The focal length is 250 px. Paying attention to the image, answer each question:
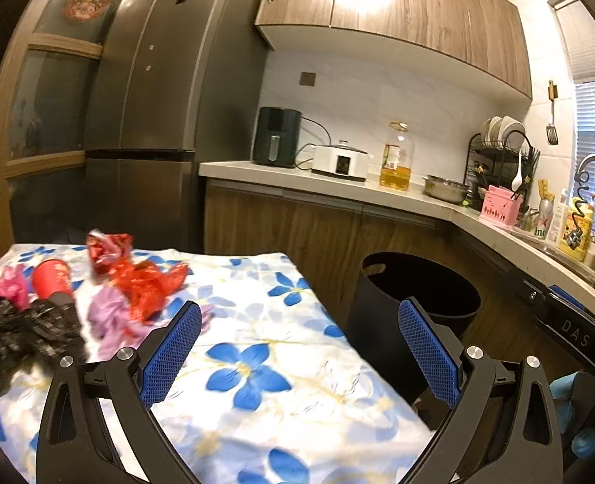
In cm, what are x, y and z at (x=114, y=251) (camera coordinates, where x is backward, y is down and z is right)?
(-31.5, 1.8, -29.8)

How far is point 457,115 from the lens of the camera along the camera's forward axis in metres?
1.094

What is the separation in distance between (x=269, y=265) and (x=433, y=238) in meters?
0.654

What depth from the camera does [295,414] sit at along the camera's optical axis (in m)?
0.193

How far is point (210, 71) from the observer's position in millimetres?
708

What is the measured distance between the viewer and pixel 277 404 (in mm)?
202

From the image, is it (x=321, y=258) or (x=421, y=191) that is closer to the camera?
(x=321, y=258)

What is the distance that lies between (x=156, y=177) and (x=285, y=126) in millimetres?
652

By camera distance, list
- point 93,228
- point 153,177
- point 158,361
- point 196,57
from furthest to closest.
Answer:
1. point 93,228
2. point 153,177
3. point 196,57
4. point 158,361

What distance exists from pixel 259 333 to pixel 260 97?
1.382 metres

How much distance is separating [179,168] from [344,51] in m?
1.081

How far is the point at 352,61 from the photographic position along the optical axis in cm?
111.1

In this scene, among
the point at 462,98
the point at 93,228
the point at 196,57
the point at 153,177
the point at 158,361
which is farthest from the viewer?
the point at 462,98

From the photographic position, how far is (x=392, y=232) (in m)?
0.848

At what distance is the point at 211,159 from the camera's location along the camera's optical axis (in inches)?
37.40

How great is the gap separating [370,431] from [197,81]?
38.89 inches

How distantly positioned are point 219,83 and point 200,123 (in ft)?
0.687

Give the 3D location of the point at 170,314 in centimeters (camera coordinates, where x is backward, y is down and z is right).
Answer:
(-28.8, 9.8, -17.2)

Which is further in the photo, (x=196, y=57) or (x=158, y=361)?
(x=196, y=57)

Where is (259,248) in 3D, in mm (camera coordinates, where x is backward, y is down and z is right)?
(-952, 24, -151)

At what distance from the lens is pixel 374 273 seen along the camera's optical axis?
46.8 cm

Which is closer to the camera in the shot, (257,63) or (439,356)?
(439,356)

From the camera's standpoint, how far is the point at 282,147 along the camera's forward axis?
1103 millimetres
